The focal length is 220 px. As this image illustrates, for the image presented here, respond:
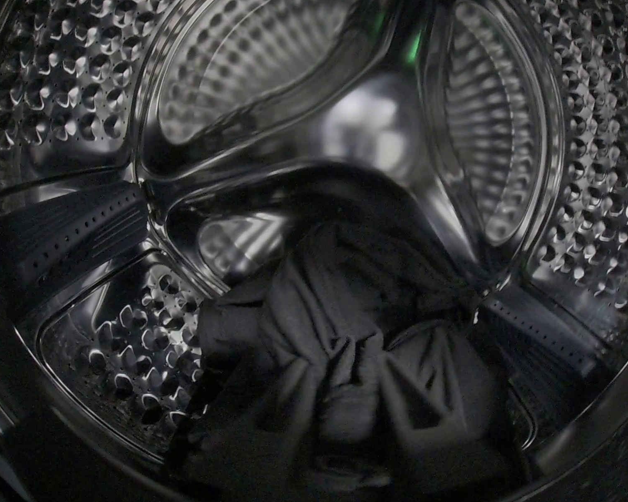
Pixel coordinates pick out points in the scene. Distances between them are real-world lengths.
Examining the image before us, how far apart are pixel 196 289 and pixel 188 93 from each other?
0.700ft

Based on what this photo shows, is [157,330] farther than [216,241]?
No

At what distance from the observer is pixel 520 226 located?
0.187 meters

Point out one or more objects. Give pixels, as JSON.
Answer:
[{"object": "drum", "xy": [606, 127]}]

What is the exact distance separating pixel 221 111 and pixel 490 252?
33.0cm

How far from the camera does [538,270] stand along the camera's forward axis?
0.168m

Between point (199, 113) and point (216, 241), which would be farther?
point (216, 241)

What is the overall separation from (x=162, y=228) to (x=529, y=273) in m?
0.433

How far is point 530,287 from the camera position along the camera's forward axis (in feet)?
0.545

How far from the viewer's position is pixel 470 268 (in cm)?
20.0

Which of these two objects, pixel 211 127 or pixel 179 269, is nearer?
pixel 211 127

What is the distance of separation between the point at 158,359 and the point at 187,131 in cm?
21.1

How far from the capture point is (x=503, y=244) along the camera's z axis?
0.656 feet

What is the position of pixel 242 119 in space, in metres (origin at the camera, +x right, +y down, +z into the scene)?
(-0.068, -0.116, 0.171)

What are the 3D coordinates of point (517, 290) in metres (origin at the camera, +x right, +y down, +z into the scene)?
(0.221, 0.048, 0.172)

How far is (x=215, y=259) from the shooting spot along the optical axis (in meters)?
0.258

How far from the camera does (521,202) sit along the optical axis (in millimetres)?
184

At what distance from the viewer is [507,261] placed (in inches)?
7.79
